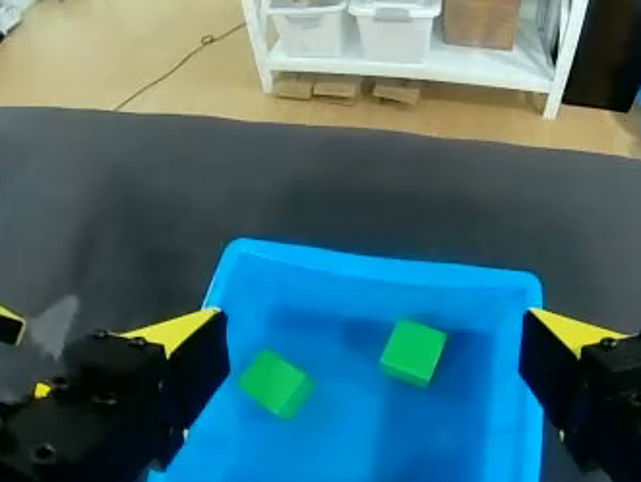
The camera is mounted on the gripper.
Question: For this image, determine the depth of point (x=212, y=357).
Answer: 4.3 in

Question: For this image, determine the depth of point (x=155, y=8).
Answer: 90.4 in

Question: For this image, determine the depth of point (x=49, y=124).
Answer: 18.4 in

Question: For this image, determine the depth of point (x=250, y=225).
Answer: 12.8 in

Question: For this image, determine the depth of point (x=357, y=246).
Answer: 11.8 in

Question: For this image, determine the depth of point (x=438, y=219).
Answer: 11.8 in

